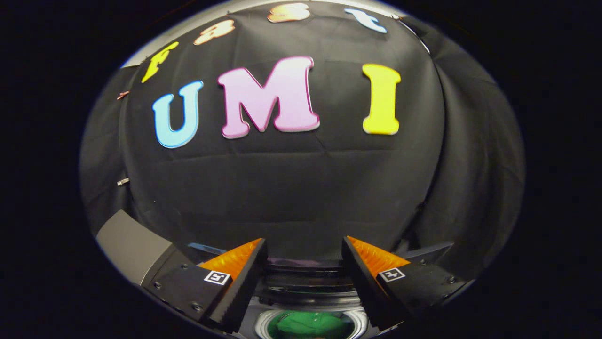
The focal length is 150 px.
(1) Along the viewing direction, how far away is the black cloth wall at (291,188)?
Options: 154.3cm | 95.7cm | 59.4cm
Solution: 59.4cm
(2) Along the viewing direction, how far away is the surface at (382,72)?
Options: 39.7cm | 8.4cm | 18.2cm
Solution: 39.7cm
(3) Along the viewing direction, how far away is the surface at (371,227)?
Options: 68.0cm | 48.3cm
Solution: 68.0cm
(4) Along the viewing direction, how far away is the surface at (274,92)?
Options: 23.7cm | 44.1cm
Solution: 44.1cm
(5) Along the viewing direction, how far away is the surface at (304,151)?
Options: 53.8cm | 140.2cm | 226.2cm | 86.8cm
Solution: 53.8cm
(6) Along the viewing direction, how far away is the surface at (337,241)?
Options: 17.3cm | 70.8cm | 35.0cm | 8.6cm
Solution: 70.8cm
